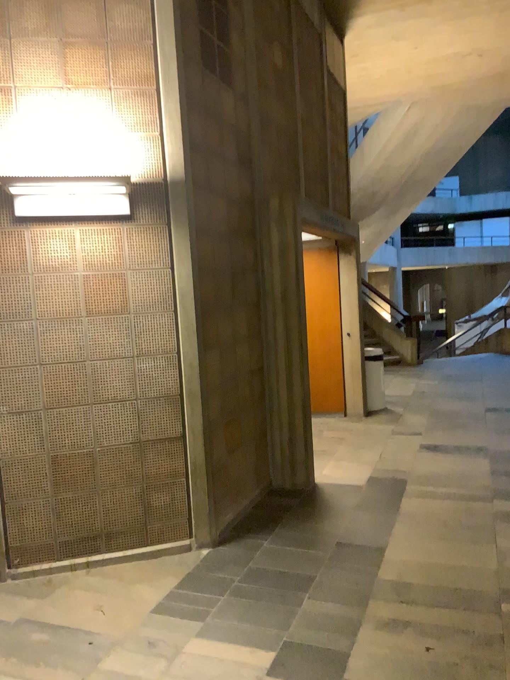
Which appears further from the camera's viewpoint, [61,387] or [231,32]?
[231,32]

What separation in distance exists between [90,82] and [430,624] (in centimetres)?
323

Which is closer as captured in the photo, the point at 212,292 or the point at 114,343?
the point at 114,343

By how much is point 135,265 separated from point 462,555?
2446mm

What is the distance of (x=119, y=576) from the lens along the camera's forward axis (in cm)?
310

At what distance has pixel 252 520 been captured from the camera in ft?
12.4

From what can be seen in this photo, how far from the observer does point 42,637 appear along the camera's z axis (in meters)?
2.58

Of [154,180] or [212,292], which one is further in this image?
[212,292]

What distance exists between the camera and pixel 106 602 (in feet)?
9.32

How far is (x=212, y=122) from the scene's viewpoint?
3.71 metres

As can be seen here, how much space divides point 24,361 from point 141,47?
1.87 meters

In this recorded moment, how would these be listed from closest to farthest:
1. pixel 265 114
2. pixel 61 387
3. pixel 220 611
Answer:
pixel 220 611, pixel 61 387, pixel 265 114

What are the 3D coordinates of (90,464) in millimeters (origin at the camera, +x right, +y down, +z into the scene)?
(-944, 764, 3270)

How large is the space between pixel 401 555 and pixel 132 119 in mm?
2877

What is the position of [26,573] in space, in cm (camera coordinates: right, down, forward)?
(-126, 134, 314)

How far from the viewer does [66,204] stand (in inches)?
120

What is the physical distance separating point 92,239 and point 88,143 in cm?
53

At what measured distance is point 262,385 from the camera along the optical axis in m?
4.42

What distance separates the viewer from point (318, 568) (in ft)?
10.1

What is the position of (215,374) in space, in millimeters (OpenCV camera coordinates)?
(-251, 272, 3668)

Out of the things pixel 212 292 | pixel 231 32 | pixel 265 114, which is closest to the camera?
pixel 212 292

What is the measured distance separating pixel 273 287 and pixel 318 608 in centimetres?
233

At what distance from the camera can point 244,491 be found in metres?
4.08
